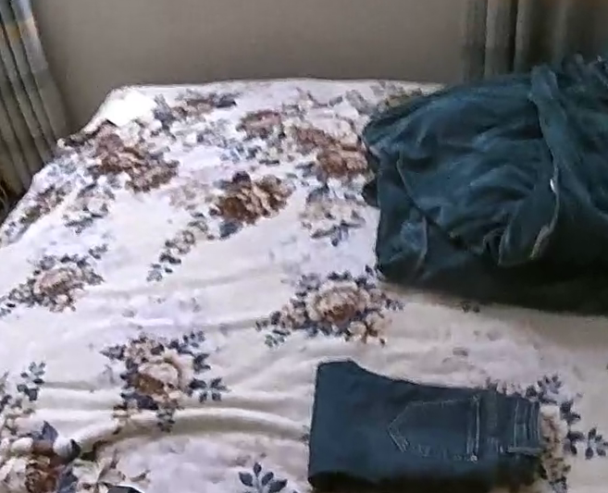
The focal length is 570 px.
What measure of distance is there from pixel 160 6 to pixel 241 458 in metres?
1.662

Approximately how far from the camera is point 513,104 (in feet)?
3.717

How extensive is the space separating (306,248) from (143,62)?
4.354 feet

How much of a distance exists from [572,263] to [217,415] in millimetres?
628

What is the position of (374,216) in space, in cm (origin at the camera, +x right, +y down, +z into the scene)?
(14.2, -6.1, 114.7)

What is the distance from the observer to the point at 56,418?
840 mm

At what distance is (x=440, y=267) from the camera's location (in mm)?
961

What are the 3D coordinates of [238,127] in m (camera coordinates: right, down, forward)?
(-0.178, -0.320, 1.489)

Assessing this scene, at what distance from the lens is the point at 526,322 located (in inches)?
35.46

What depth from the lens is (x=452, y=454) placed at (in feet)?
2.295

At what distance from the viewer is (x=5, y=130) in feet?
6.998

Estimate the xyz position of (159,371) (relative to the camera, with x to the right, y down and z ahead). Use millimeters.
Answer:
(-241, 199, 898)

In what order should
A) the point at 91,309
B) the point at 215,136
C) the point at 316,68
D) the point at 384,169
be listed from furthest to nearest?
the point at 316,68 > the point at 215,136 > the point at 384,169 > the point at 91,309

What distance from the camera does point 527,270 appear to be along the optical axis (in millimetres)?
909

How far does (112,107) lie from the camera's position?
1726 millimetres

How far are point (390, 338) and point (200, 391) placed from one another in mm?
319

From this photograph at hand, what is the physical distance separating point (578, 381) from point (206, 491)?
0.592 meters

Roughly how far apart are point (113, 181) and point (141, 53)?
0.852m

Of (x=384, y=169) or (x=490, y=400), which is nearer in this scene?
(x=490, y=400)

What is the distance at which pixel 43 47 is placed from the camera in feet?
6.749

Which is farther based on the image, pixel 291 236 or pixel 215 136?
pixel 215 136

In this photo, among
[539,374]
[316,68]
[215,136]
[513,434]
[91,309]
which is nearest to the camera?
[513,434]

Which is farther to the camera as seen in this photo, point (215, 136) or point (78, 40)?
point (78, 40)
